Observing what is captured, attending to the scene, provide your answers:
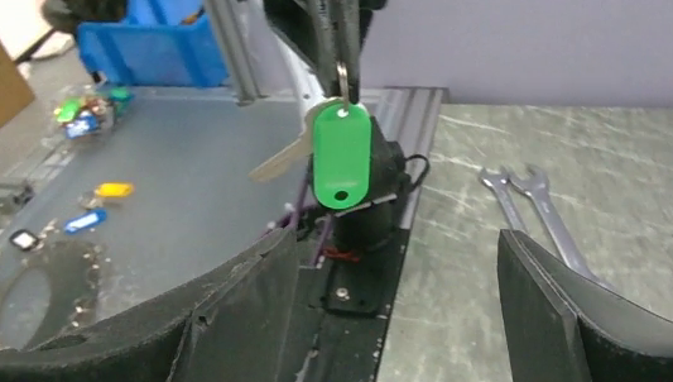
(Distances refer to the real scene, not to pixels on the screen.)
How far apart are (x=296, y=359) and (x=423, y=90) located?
17.51 inches

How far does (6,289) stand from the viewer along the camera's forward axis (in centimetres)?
66.0

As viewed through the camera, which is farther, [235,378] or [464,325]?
[464,325]

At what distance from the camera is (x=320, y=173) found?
0.218 meters

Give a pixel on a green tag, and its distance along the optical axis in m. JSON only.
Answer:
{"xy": [341, 154], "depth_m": 0.214}

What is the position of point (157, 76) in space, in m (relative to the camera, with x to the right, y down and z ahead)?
(-0.285, -0.186, 0.932)

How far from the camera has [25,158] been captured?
86.9 cm

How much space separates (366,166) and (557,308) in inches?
5.41

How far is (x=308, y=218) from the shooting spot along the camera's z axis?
616mm

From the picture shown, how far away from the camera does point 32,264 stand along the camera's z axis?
679mm

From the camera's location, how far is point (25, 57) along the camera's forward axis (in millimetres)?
2933

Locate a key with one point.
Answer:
(280, 160)

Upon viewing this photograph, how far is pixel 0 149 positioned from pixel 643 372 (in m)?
2.755

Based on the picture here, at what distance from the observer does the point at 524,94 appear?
2.468 ft

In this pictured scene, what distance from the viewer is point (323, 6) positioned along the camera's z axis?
0.206 meters

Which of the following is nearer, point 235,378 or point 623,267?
point 235,378

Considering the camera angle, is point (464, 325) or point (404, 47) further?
point (404, 47)

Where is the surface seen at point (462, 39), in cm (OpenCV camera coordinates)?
(17.2, -20.5, 72.2)

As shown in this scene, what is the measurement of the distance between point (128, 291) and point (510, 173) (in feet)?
1.458
